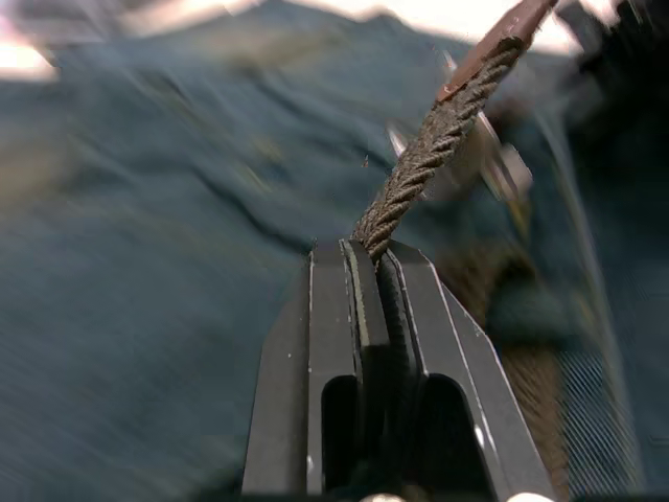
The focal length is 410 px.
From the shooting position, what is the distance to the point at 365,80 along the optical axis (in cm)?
30.7

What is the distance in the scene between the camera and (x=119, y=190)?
22.3 cm

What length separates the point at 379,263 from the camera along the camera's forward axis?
0.080m

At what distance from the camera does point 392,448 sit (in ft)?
0.213

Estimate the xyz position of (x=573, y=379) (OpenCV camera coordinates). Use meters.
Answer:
(0.085, 0.046, 0.145)

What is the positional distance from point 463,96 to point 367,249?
0.040 m

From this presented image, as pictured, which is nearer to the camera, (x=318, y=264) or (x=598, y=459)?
(x=318, y=264)

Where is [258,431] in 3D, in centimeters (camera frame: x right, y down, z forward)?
(-1.0, 2.4, 5.4)

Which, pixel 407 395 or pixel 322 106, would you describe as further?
pixel 322 106

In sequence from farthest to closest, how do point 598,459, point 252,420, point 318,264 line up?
point 598,459
point 318,264
point 252,420

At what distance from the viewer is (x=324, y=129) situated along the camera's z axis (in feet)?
0.828

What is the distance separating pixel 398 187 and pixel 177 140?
0.656 feet

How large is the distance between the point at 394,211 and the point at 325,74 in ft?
0.877

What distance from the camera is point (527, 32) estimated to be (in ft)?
0.278

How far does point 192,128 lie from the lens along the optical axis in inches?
10.08

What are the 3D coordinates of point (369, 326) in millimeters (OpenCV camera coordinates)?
(5, 12, 63)

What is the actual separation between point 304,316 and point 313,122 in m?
0.214

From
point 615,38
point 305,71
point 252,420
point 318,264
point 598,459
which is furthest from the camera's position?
point 305,71

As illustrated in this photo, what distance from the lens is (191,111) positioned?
0.270m

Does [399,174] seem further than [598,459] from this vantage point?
No

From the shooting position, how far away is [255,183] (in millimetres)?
219

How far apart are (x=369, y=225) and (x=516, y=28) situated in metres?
0.052

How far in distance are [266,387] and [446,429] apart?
1.03 inches
